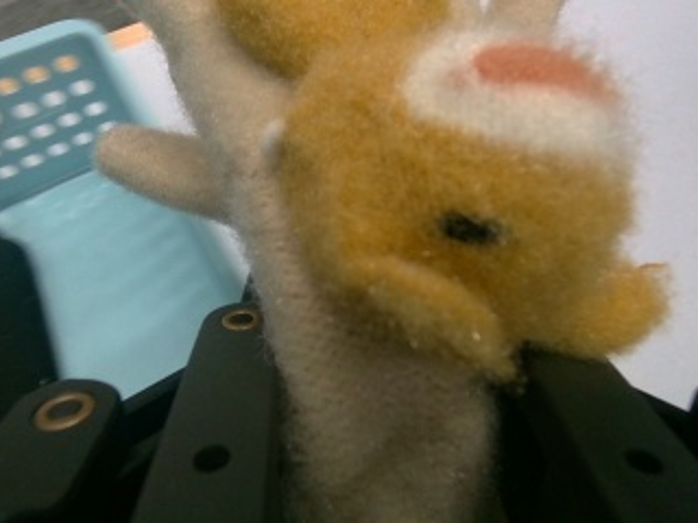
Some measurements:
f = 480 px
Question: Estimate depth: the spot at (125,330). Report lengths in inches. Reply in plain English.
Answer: The distance between the lens and the spot at (125,330) is 9.6 in.

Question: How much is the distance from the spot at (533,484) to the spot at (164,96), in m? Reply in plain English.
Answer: Going straight from the spot at (533,484) to the spot at (164,96) covers 0.316 m.

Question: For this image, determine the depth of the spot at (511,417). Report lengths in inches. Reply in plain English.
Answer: From the viewpoint of this photo, the spot at (511,417) is 2.9 in away.

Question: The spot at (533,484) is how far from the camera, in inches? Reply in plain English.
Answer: The range from the camera to the spot at (533,484) is 2.6 in.

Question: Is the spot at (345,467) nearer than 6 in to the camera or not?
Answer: yes

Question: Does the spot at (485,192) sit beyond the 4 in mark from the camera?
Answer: no

